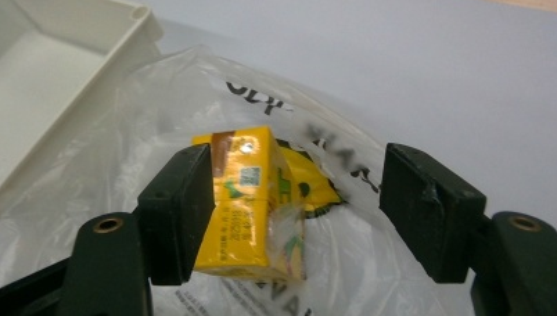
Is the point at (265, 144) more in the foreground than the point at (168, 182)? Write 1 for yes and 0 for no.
0
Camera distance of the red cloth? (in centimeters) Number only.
Not in frame
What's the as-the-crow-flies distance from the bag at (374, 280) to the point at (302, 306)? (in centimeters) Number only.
5.0
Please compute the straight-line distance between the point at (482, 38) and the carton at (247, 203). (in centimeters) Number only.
26.1
